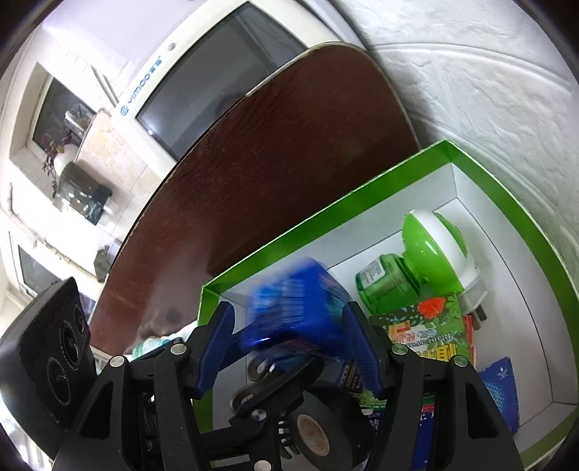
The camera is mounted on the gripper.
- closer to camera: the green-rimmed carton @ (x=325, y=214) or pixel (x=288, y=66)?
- pixel (x=288, y=66)
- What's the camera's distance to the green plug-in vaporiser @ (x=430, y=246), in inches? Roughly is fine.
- 4 inches
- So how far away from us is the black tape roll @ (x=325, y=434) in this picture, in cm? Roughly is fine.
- 9 centimetres
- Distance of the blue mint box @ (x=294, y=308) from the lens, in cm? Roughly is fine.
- 11 centimetres
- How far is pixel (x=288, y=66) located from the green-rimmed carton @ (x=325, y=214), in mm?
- 111 millimetres
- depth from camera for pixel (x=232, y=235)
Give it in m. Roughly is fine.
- 0.20 metres
